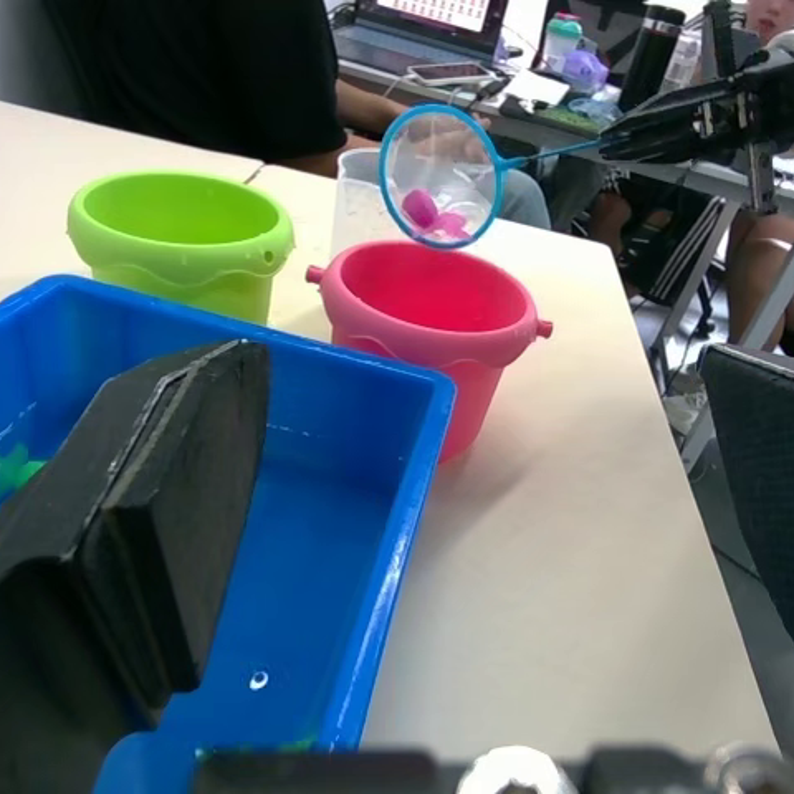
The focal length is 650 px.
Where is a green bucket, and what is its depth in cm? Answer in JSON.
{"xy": [199, 230], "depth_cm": 41.1}
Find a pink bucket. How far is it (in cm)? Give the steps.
Location: (409, 301)
Edge pixels: (364, 244), (495, 388)
Size in the image = √((495 - 364)² + (388 - 244)²) = 195 px
Physical size ≈ 10.9 cm
Distance from the camera = focal length × physical size / size in the image = 650 × 10.9 / 195 = 36.3 cm
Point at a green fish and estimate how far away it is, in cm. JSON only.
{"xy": [12, 470], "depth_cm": 28.6}
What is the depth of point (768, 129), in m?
0.373
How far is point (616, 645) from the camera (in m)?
0.295
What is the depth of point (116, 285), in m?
0.298
